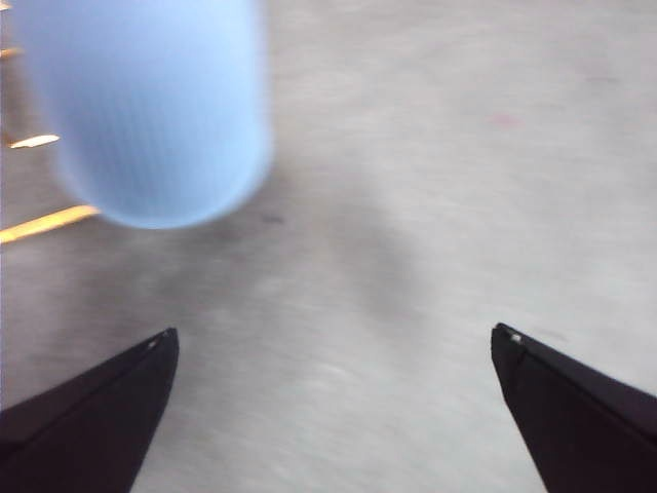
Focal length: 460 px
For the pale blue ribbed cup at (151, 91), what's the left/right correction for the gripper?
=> Left: 0.051 meters
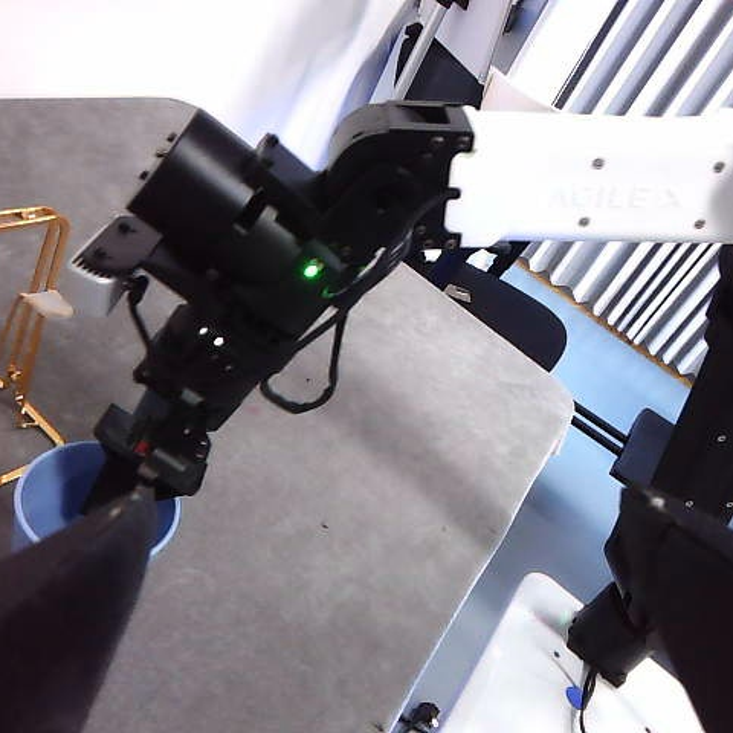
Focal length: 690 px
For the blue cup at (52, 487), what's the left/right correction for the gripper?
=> Left: 0.189 meters
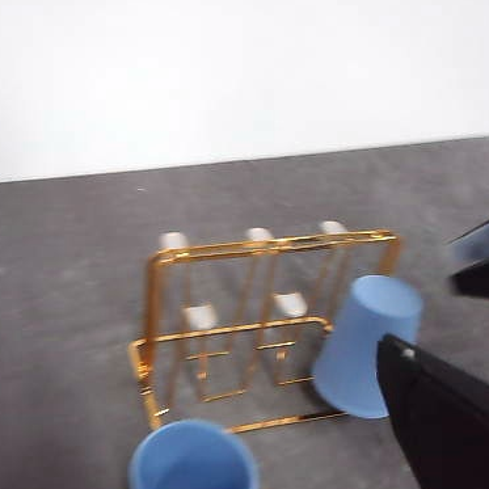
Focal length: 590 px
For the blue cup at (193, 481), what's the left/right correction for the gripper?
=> Right: 0.011 meters
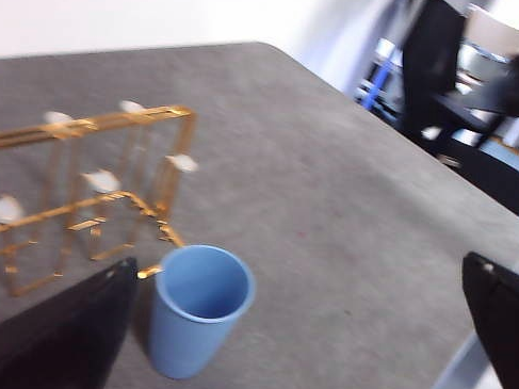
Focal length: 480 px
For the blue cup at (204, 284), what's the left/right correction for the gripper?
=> Left: 0.093 meters
